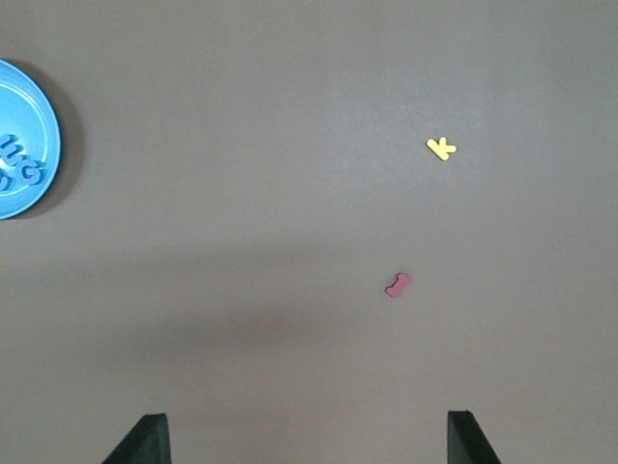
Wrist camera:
Q1. Taking depth into account, what's the distance between the spot at pixel [556, 153] and the red letter at pixel [399, 285]? Reply in plain English.
A1. The distance from the spot at pixel [556, 153] to the red letter at pixel [399, 285] is 0.262 meters.

Q2. distance camera the red letter at pixel [399, 285]
Reply in plain English.
A2. The red letter at pixel [399, 285] lies at roughly 0.609 meters from the camera.

Q3. Compute the norm of the vector from the spot at pixel [214, 217] to the spot at pixel [158, 247]. Reply in plain English.
A3. Going straight from the spot at pixel [214, 217] to the spot at pixel [158, 247] covers 0.084 meters.

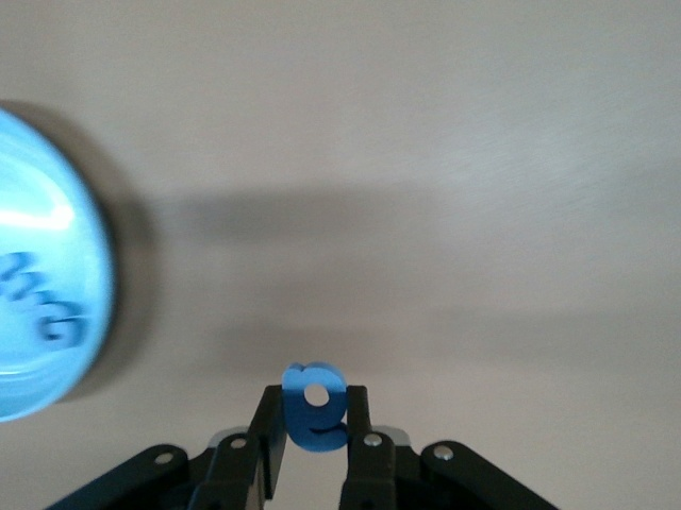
Q4. Taking depth into account, what's the distance between the spot at pixel [18, 266] and the blue letter at pixel [315, 420]? Reply in plain English.
A4. The distance from the spot at pixel [18, 266] to the blue letter at pixel [315, 420] is 0.230 meters.

Q5. distance camera the blue letter at pixel [315, 420]
Reply in plain English.
A5. The blue letter at pixel [315, 420] lies at roughly 0.140 meters from the camera.

Q6. Compute the norm of the vector from the spot at pixel [153, 244] to the spot at pixel [391, 388]. Reply in plain English.
A6. Going straight from the spot at pixel [153, 244] to the spot at pixel [391, 388] covers 0.168 meters.

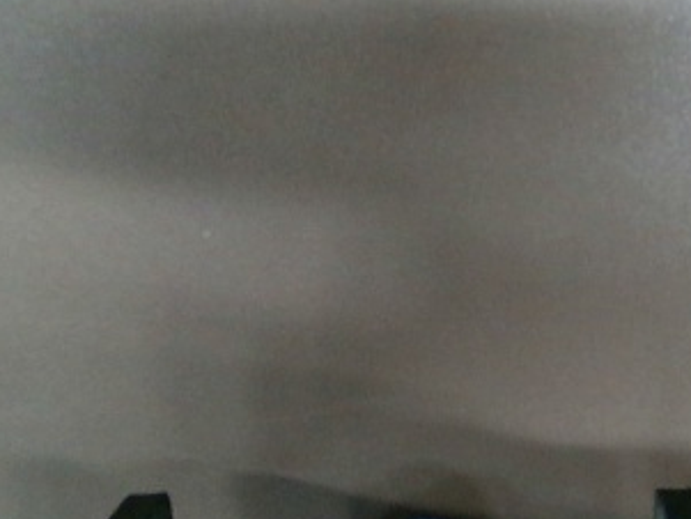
Q7. Taking depth into account, what's the distance between the spot at pixel [655, 269] and the spot at pixel [457, 478]? Reply in plain English.
A7. The distance from the spot at pixel [655, 269] to the spot at pixel [457, 478] is 0.050 meters.

Q8. distance camera the spot at pixel [196, 207]
Reply in plain English.
A8. The spot at pixel [196, 207] lies at roughly 0.154 meters from the camera.

Q9. Compute the norm of the vector from the spot at pixel [196, 207] to the spot at pixel [90, 304]. Reply in plain English.
A9. Going straight from the spot at pixel [196, 207] to the spot at pixel [90, 304] covers 0.026 meters.

